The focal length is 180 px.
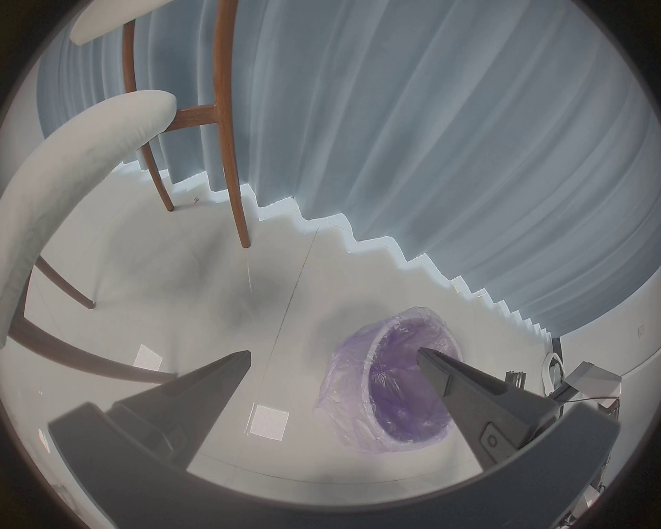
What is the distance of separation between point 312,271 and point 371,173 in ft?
1.157

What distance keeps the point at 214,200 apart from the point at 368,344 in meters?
0.687

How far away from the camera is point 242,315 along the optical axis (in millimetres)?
429

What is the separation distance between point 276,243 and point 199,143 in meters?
0.452

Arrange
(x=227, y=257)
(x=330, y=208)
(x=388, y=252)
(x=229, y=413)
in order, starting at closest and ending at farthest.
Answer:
(x=229, y=413), (x=227, y=257), (x=330, y=208), (x=388, y=252)

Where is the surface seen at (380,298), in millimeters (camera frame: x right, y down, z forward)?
(169, 115, 581)

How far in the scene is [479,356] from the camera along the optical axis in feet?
1.889

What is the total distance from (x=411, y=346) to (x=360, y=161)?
0.496 metres

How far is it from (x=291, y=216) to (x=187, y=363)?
0.564 metres

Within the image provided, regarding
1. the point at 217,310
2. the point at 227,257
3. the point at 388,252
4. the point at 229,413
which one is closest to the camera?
the point at 229,413

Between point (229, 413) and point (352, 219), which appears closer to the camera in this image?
point (229, 413)

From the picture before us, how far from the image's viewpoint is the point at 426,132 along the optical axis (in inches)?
11.93

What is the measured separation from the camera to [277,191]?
57.1 centimetres

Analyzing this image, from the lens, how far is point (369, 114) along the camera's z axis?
33.4 cm

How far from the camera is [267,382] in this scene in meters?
0.369

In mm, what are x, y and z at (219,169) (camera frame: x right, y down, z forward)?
(-376, -325, 506)

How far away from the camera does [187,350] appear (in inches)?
13.44

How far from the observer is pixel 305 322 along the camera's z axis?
471 mm

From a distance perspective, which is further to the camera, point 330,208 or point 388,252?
point 388,252

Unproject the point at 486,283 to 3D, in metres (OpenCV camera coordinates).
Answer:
(0.692, 0.084, 0.631)

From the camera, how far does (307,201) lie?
1.786 feet

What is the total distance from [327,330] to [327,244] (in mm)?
293

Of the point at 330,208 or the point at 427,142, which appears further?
the point at 330,208
